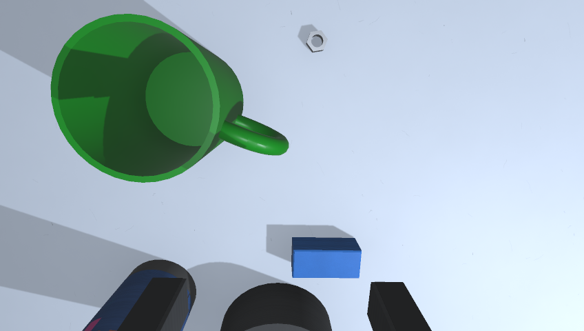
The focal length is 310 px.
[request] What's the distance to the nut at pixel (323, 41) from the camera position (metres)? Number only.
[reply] 0.213
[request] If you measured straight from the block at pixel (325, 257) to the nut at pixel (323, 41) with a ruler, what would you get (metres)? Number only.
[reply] 0.156
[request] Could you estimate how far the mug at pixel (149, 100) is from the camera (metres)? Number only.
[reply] 0.220
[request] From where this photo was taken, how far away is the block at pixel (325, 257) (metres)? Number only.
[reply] 0.231
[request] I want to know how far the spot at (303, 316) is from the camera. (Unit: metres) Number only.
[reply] 0.227
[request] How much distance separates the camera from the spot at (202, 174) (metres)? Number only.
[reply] 0.237
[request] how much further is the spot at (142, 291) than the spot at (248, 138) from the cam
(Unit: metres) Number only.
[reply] 0.059
